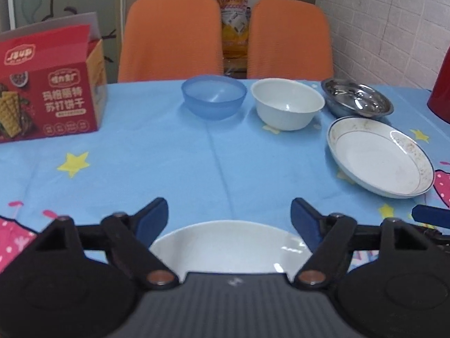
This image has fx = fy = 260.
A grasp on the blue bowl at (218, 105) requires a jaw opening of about 8 centimeters.
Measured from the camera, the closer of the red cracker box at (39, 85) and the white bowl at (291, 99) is the red cracker box.
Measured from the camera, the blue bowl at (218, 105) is 35 centimeters away.
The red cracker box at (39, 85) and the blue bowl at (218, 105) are 26 centimeters apart.
